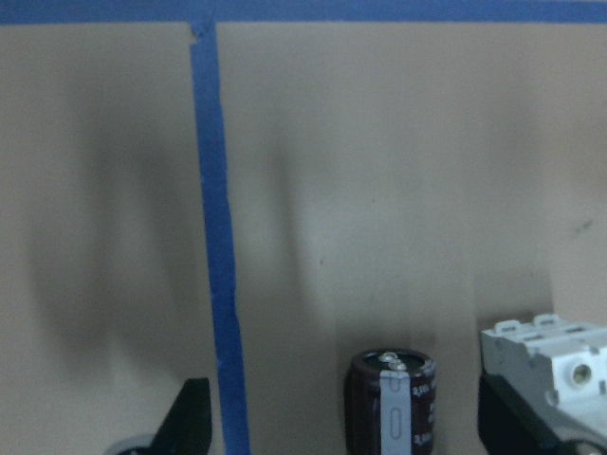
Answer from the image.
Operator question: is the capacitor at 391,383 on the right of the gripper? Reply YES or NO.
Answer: YES
